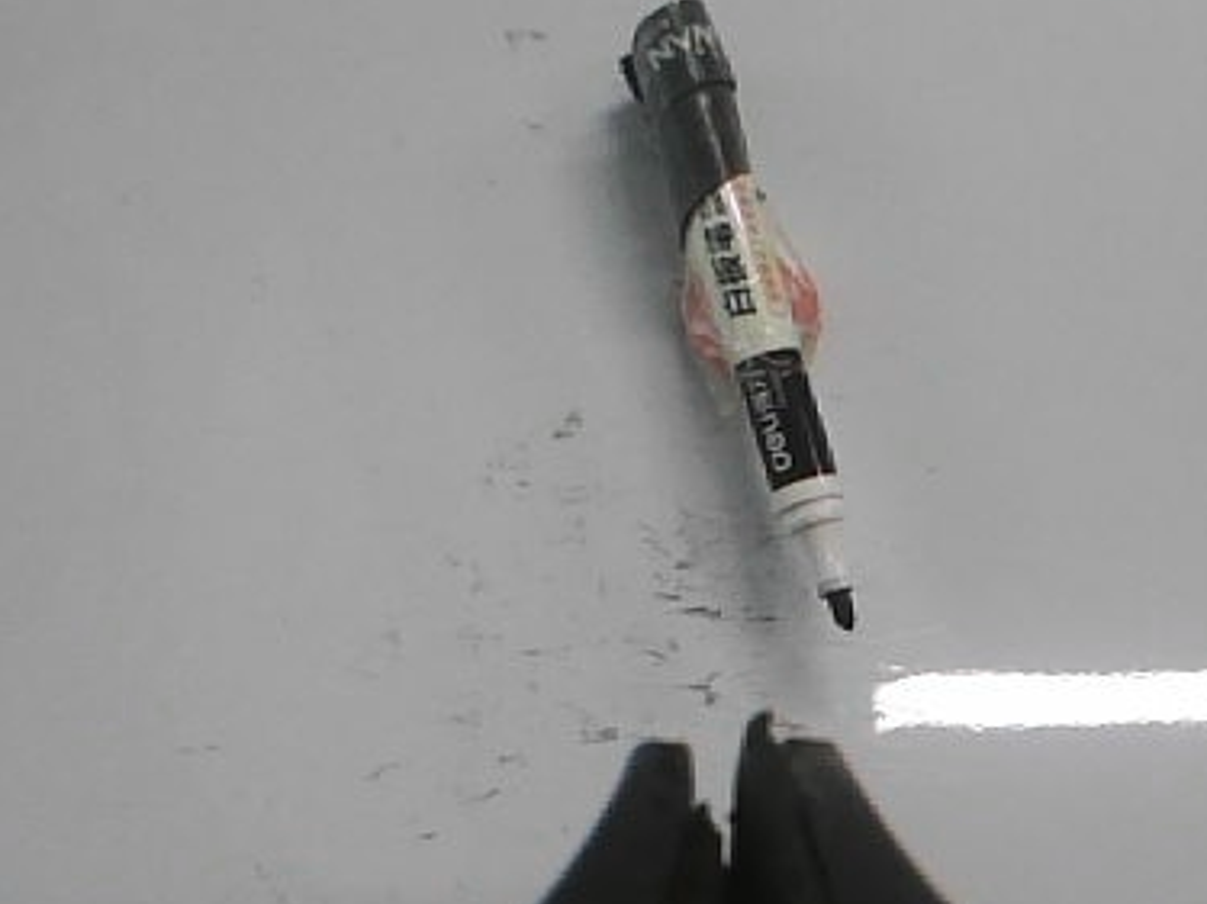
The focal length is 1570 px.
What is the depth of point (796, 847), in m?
0.104
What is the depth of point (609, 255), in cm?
35.4
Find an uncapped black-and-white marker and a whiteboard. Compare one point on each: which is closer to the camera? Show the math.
Uncapped black-and-white marker: pixel (748, 329), depth ~ 32.3 cm
Whiteboard: pixel (98, 281), depth ~ 35.6 cm
Depths: 32.3 < 35.6
Closer to the camera: uncapped black-and-white marker
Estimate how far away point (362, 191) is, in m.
0.358
